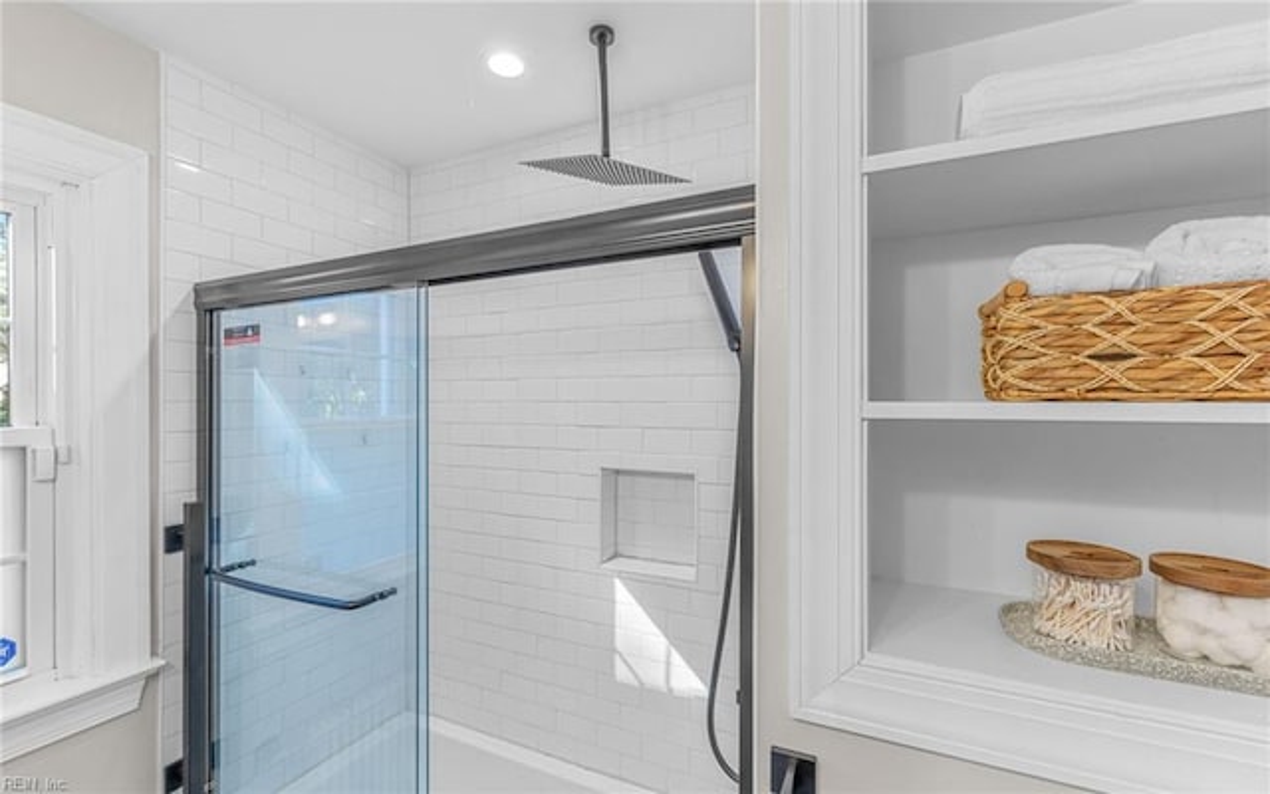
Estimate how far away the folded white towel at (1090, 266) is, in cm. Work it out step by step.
Edges: (1008, 274), (1154, 264)
Real size ≈ 16.3 cm
Size in the image = √((1154 − 1008)² + (274 − 264)²) = 146 px
Focal length ≈ 640 px
Depth = focal length × real size / size in the image = 640 × 16.3 / 146 = 71.5 cm
